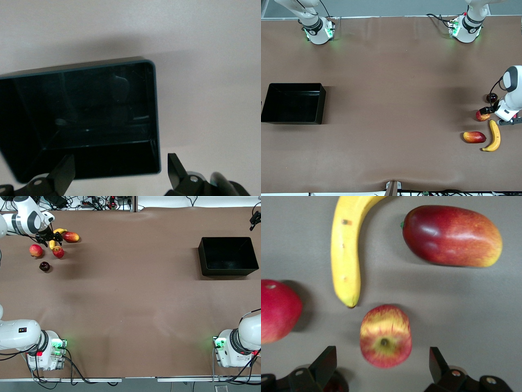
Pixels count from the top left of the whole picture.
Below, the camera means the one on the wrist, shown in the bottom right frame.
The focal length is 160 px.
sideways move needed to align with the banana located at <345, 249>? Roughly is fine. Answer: left by 2 in
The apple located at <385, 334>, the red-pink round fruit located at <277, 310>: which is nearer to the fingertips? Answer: the apple
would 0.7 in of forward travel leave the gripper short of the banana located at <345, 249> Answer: yes
